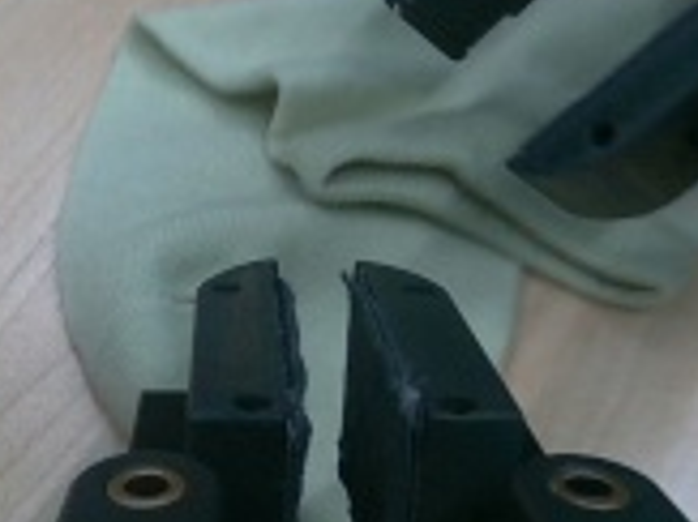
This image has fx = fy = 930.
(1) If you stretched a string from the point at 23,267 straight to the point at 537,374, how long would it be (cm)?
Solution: 8.2 cm.
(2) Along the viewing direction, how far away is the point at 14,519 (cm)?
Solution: 12.0 cm.
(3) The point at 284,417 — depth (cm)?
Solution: 7.3 cm.
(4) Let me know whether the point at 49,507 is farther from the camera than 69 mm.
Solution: Yep.
